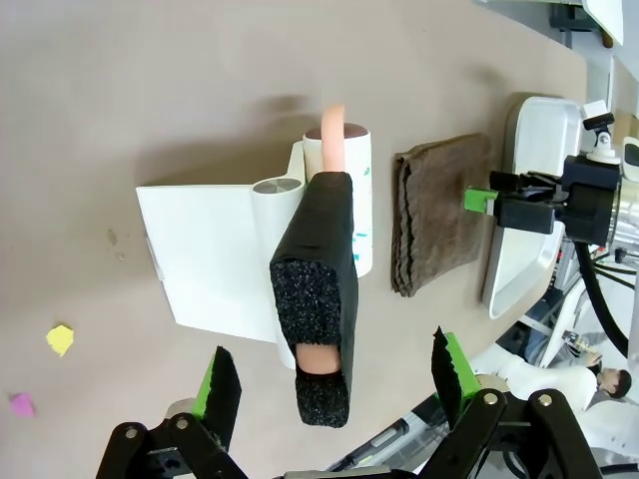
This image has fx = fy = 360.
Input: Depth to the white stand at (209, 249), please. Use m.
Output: That's 0.200 metres.
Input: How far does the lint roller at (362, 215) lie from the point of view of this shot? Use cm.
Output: 23.5 centimetres from the camera.
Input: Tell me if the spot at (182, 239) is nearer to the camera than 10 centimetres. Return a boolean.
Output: False
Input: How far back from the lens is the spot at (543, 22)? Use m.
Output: It's 2.179 metres away.
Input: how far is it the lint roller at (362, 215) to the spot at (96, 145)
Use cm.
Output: 17.2 centimetres
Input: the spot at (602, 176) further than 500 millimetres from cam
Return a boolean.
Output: False
